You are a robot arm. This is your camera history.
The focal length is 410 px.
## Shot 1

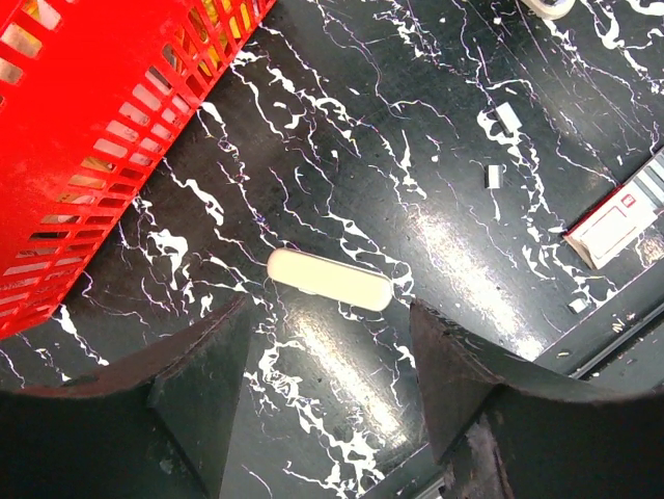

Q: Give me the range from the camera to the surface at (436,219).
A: ~36.6 cm
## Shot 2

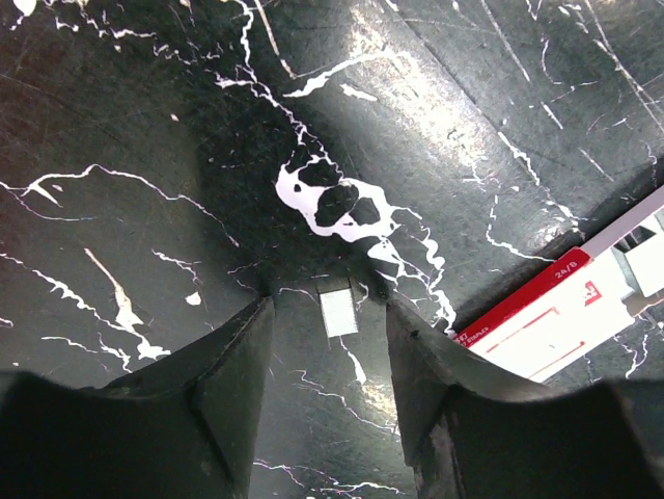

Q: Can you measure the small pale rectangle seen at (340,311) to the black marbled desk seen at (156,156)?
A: ~8.3 cm
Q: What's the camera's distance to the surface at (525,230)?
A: ~14.6 cm
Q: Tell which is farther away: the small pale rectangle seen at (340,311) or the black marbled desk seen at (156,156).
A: the small pale rectangle
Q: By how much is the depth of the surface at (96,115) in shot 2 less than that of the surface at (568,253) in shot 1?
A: 24.4 cm
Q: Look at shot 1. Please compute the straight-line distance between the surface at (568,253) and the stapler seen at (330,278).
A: ~21.8 cm
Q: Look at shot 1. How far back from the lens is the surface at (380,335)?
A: ~36.9 cm
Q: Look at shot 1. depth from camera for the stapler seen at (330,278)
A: ~32.2 cm
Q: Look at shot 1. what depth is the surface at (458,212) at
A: ~36.5 cm
